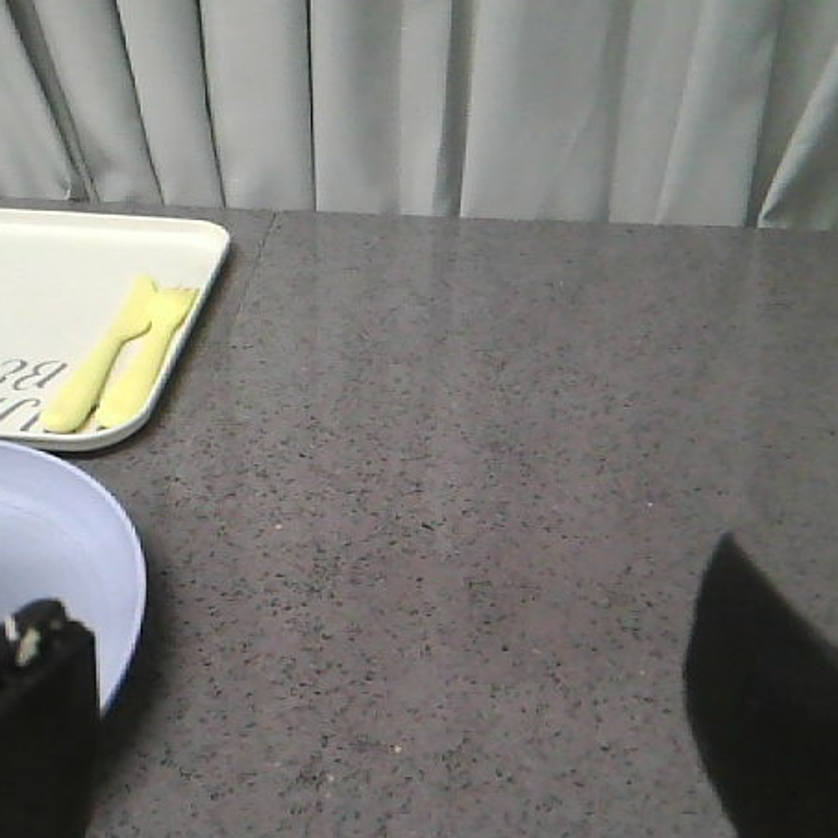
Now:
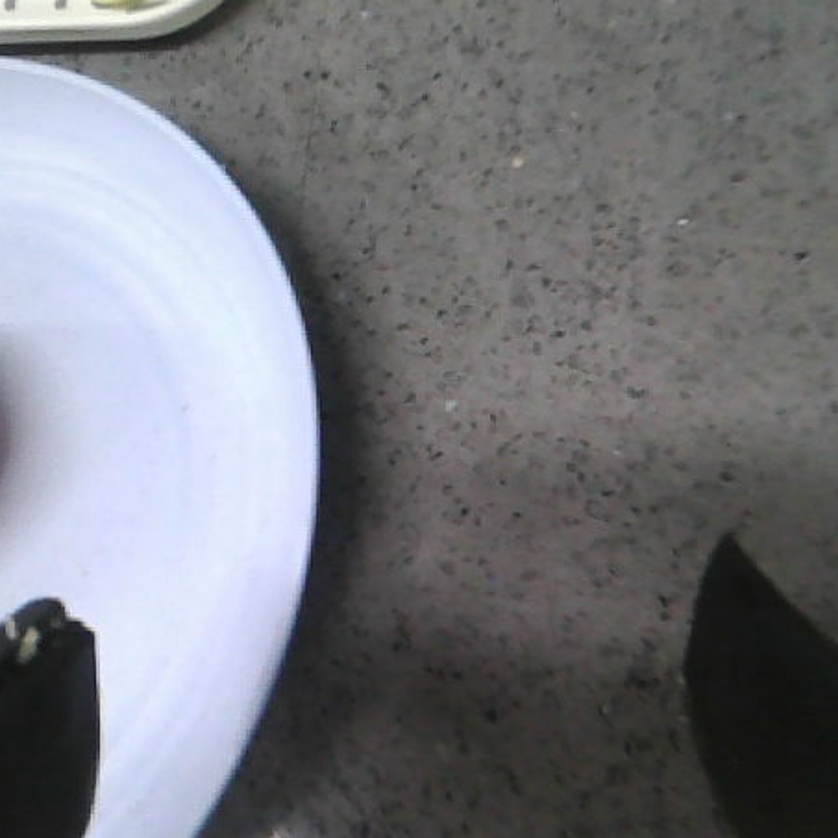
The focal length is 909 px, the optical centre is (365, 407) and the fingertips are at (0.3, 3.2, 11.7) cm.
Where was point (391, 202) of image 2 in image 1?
[203, 540]
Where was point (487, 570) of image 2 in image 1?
[227, 722]
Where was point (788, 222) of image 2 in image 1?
[415, 564]
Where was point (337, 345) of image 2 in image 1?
[159, 607]
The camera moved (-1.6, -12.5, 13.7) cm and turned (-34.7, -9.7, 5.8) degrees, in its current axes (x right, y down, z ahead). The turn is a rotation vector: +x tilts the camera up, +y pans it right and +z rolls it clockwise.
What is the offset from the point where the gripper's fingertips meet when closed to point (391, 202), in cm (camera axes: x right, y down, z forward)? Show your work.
In image 1: (203, 540)
Lens distortion: small
Corrected for the turn = (203, 540) rotated by (34.7, 9.7, -5.8) degrees = (340, -32)
Disparity in y = -32 − 202 = -234 px
Pixels from centre = -32 − 407 = -439 px
Depth = (focal length × move down − pixels from centre × move ahead) / disparity = (909 × (-12.5) − (-439) × 13.7) / (-234) = (-11362.5 − (-6014.3)) / (-234) = -5348.2 / (-234) = 22.9 cm
Right of the camera = (x − centre x) × depth / focal length = (391 − 365) × 22.9 / 909 = 0.7 cm
Down from the camera = (y − centre y) × depth / focal length = (202 − 407) × 22.9 / 909 = -5.2 cm
From the fingertips = (right, down, depth) − fingertips = (0.7, -5.2, 22.9) − (0.3, 3.2, 11.7) = (0.4, -8.4, 11.2) cm
Between the fingers? no
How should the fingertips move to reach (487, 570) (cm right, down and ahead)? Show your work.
In image 1: (227, 722)
Lens distortion: small
Corrected for the turn = (227, 722) rotated by (34.7, 9.7, -5.8) degrees = (391, 157)
Disparity in y = 157 − 570 = -413 px
Pixels from centre = 157 − 407 = -250 px
Depth = (focal length × move down − pixels from centre × move ahead) / disparity = (909 × (-12.5) − (-250) × 13.7) / (-413) = (-11362.5 − (-3425)) / (-413) = -7937.5 / (-413) = 19.2 cm
Right of the camera = (x − centre x) × depth / focal length = (487 − 365) × 19.2 / 909 = 2.6 cm
Down from the camera = (y − centre y) × depth / focal length = (570 − 407) × 19.2 / 909 = 3.4 cm
From the fingertips = (right, down, depth) − fingertips = (2.6, 3.4, 19.2) − (0.3, 3.2, 11.7) = (2.3, 0.2, 7.5) cm
Between the fingers? no
